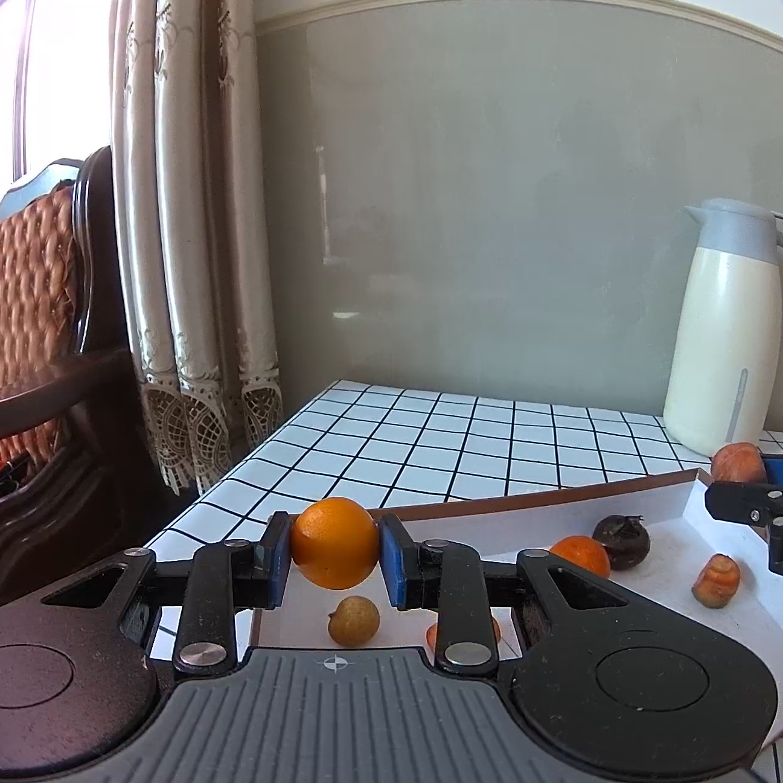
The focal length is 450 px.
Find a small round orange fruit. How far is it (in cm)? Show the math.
Position in the image: (334, 539)
Endpoints: (334, 497), (334, 589)
Span in the image = 589 - 497 = 92 px
Physical span ≈ 3.0 cm
Distance = focal length · physical span / span in the image = 450 · 3.0 / 92 = 14.7 cm
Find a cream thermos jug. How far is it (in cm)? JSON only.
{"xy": [720, 405], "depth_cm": 33.9}
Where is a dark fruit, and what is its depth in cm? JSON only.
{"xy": [623, 536], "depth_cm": 24.7}
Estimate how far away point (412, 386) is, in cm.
61.5
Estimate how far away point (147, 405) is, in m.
0.608
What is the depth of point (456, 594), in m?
0.080
